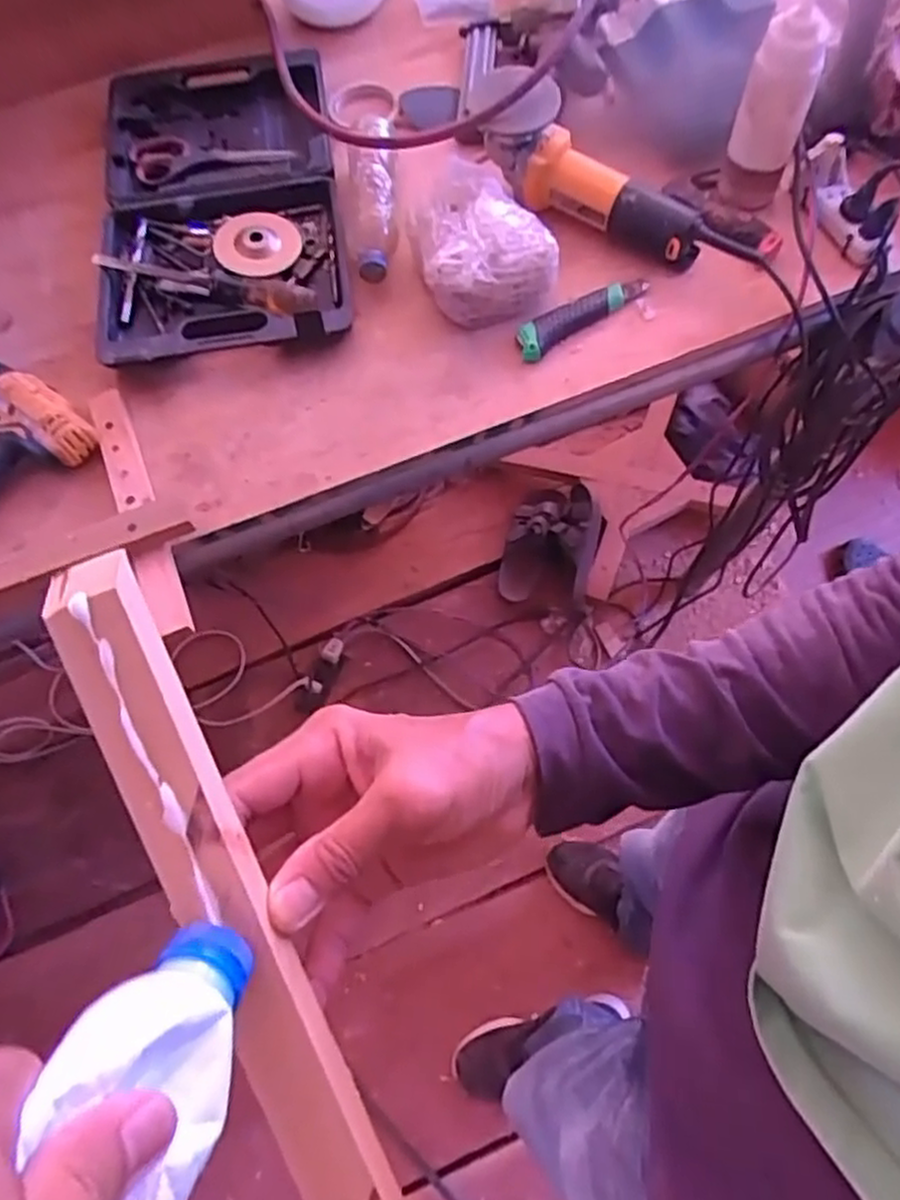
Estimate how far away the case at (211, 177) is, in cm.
80.4
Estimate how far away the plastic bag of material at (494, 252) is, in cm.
76.8
